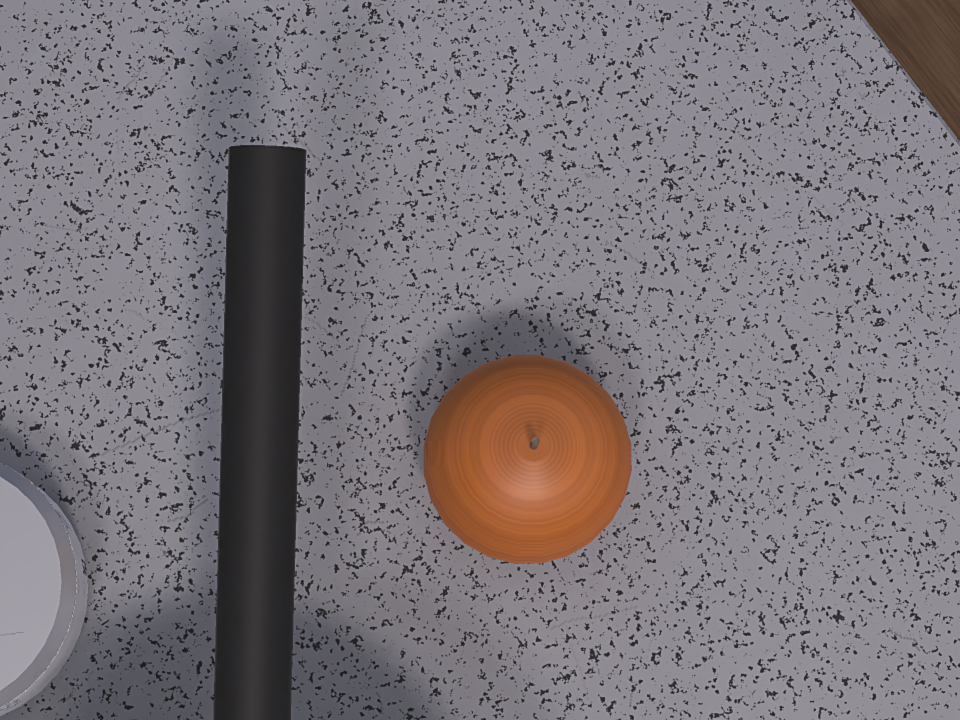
- foreground pick, pixel 629,493 vs pixel 257,151: Pixel 257,151.
- estimated depth of pixel 573,199: 28.7 in.
- depth to pixel 503,522: 25.8 in.
- pixel 573,199–pixel 455,487 distance: 4.9 in.
- pixel 477,467 depth from viewpoint: 25.8 in.
- estimated depth of pixel 13,518: 26.3 in.
- sensor-to-pixel 455,487 distance: 26.0 in.
